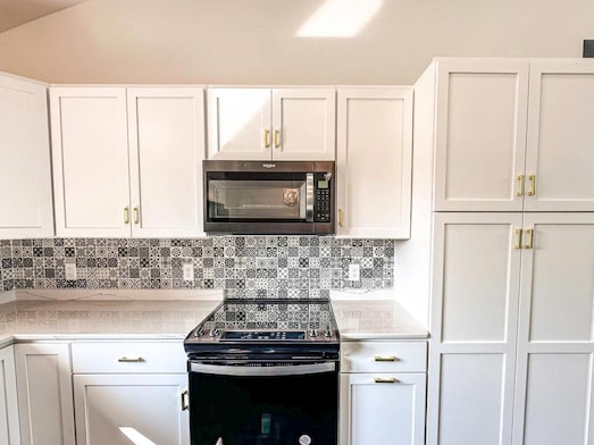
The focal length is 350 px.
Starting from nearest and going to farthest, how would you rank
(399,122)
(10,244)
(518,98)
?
(518,98) → (399,122) → (10,244)

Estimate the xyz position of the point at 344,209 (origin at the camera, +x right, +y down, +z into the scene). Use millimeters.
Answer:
(280, -73, 2022)

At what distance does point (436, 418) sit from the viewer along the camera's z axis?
66.9 inches

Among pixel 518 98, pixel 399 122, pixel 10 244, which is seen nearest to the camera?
pixel 518 98

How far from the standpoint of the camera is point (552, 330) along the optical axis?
1672mm

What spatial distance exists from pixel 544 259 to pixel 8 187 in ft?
9.14

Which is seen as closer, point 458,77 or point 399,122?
point 458,77

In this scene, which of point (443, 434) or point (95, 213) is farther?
point (95, 213)

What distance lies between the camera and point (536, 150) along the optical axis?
165cm

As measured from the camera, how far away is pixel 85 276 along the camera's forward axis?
2.36m

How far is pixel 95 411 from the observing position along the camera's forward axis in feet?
5.77

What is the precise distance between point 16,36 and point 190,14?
3.64 ft

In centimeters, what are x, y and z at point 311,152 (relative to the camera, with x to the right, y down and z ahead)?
(9, -39, 200)

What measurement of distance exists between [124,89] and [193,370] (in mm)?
1574

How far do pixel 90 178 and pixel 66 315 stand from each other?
802mm

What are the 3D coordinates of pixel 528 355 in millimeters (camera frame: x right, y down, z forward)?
(1162, 669, 1672)

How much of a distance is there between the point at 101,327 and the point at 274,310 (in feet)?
3.03

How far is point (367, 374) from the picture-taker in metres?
1.71

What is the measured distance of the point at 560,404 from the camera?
5.52ft

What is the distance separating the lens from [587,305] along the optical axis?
1660mm

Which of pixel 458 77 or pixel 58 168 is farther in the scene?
pixel 58 168

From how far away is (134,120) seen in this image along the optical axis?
6.68 ft

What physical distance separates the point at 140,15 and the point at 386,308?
2.41 meters
